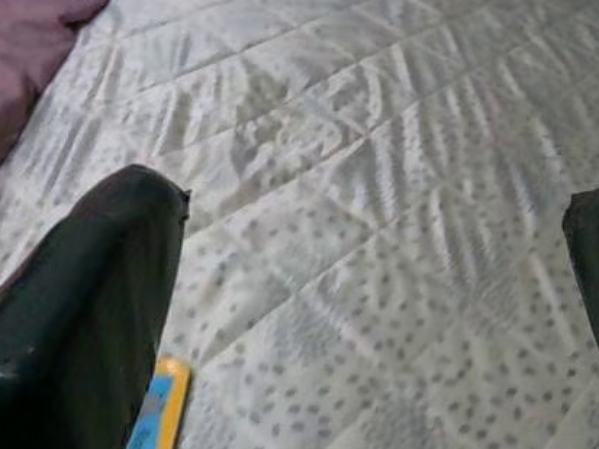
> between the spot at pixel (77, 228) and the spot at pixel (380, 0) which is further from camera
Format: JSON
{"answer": "spot at pixel (380, 0)"}
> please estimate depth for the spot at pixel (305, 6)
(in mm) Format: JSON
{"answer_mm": 760}
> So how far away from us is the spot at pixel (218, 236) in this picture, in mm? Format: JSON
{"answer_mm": 499}
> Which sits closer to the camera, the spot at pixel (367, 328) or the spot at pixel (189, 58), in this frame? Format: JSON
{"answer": "spot at pixel (367, 328)"}
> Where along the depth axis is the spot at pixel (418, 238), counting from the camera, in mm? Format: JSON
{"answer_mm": 517}
